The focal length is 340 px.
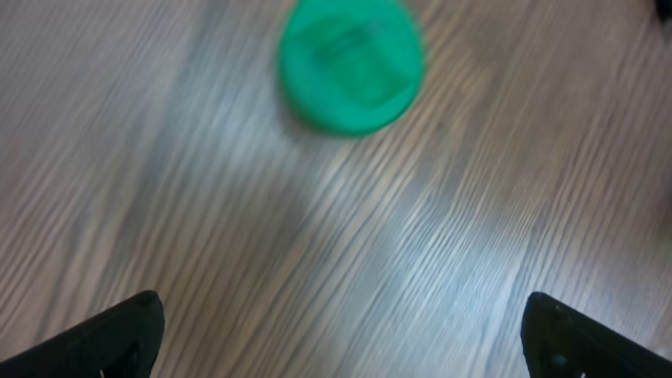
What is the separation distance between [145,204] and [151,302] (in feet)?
0.486

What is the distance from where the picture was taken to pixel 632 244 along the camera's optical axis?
0.287 metres

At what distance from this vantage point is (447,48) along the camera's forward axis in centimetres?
24.4

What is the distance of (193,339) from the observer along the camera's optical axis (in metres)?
0.219

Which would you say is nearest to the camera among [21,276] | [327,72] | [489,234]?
[327,72]

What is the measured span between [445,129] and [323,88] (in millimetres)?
133

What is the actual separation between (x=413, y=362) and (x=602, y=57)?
0.282 m

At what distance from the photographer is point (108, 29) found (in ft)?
0.659

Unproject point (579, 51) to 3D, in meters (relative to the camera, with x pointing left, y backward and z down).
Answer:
(-0.190, -0.266, -0.109)

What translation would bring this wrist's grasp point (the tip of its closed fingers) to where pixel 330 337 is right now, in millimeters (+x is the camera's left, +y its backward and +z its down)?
(4, -143, 70)

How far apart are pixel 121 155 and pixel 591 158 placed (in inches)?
13.56

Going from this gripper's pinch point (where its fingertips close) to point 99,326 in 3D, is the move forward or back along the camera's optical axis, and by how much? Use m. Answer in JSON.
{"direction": "back", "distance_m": 0.027}

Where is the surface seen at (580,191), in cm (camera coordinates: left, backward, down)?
(-19.6, -27.3, 0.1)

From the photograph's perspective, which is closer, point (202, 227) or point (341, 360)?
point (202, 227)

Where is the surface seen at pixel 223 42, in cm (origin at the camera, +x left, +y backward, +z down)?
(7.2, -21.4, -9.3)

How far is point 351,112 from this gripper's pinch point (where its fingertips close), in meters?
0.085

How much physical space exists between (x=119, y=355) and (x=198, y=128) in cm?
16.6

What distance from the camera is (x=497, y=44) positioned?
0.825ft

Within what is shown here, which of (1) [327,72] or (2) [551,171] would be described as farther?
(2) [551,171]

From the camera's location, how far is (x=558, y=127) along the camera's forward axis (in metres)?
0.266

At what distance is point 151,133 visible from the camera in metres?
0.208

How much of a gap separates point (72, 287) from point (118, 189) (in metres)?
0.065

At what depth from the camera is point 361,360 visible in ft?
0.798

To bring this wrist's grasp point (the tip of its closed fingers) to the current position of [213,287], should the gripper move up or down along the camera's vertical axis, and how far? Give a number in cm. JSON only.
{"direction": "down", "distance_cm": 2.9}

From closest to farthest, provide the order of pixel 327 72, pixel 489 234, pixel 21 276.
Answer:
pixel 327 72
pixel 21 276
pixel 489 234

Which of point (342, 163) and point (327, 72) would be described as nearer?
point (327, 72)

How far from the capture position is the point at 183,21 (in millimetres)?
209
